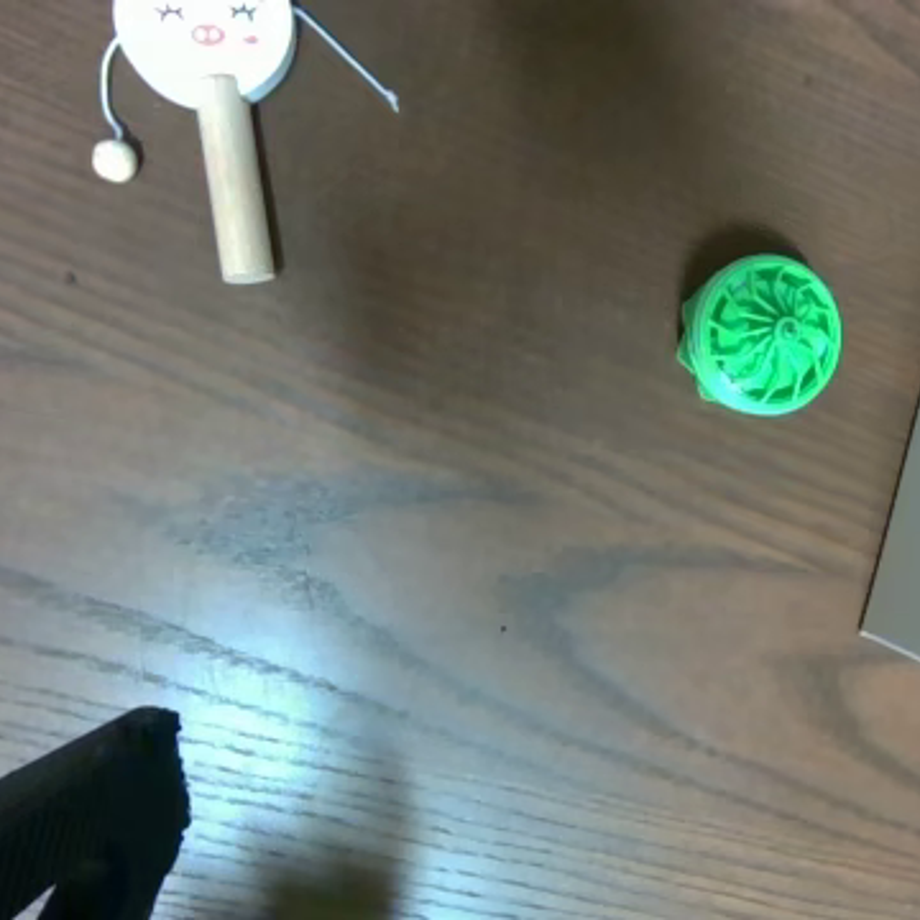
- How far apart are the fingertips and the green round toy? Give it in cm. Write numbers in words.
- nineteen centimetres
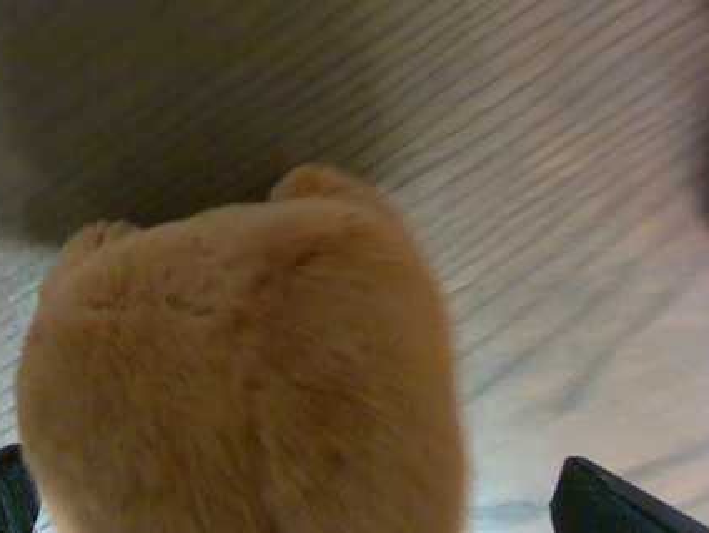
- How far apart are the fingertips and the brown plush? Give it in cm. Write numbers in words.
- three centimetres
